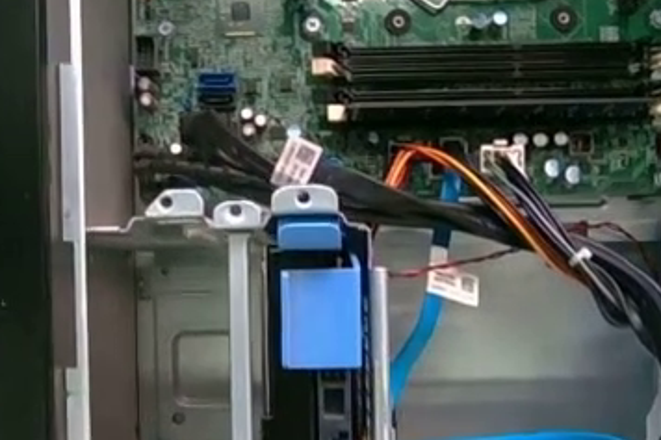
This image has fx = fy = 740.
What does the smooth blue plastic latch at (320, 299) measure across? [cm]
2.1 centimetres
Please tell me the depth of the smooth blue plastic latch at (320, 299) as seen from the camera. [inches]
7.6 inches
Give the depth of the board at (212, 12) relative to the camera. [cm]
33.2 centimetres
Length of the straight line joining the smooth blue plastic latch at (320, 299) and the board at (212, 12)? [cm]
19.3 centimetres
